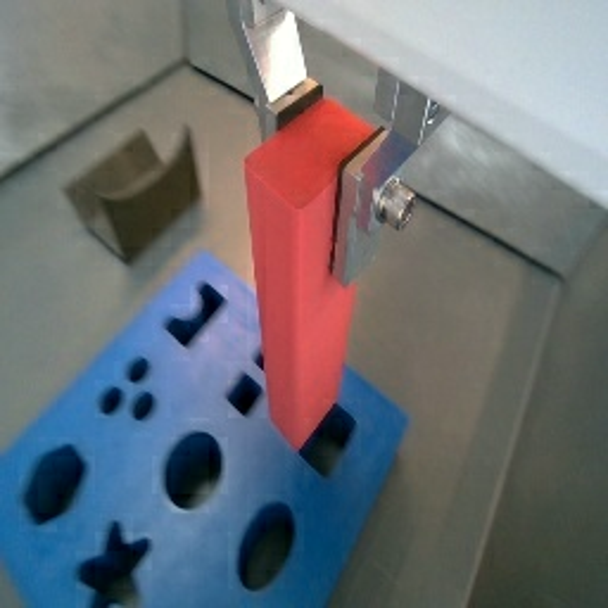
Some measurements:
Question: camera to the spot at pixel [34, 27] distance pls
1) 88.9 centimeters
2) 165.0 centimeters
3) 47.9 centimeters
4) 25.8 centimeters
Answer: 3

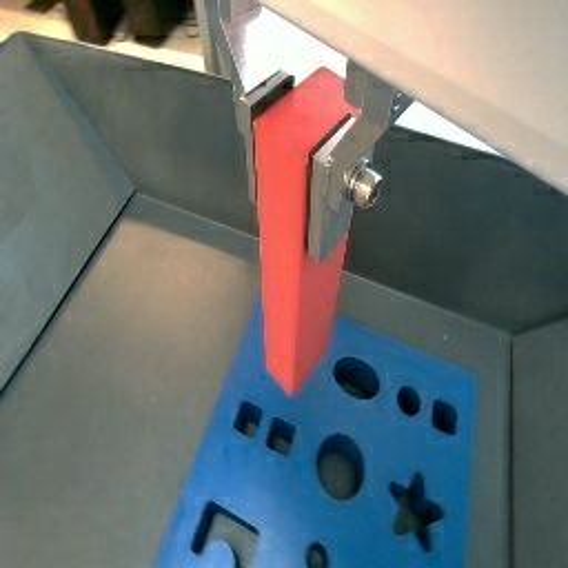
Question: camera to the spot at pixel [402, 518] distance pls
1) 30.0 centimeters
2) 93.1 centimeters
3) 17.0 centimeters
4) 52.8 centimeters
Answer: 1

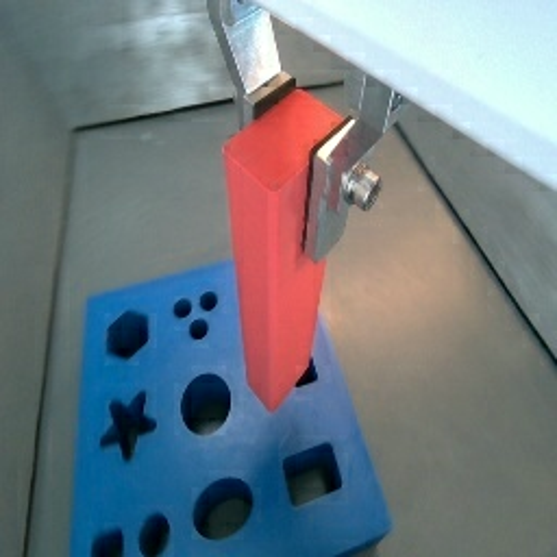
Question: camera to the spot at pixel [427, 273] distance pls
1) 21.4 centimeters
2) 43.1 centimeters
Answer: 2

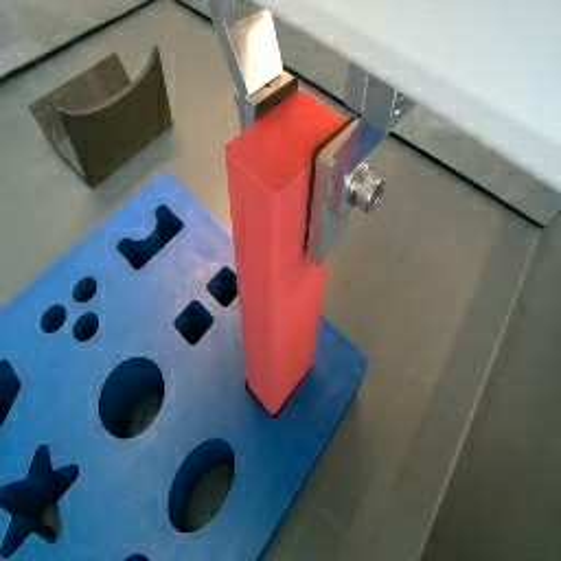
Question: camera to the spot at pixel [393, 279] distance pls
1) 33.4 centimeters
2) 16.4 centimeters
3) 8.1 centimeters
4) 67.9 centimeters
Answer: 1

